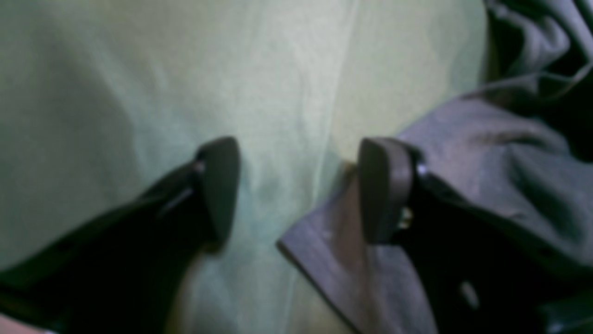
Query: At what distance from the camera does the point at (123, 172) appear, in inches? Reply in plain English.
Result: The point at (123, 172) sits 3.8 in from the camera.
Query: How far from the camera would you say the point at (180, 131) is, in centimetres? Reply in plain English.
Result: The camera sees the point at (180, 131) at a depth of 10.4 cm.
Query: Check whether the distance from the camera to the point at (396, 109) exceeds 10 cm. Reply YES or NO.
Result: YES
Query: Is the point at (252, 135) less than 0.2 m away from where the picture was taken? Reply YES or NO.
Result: YES
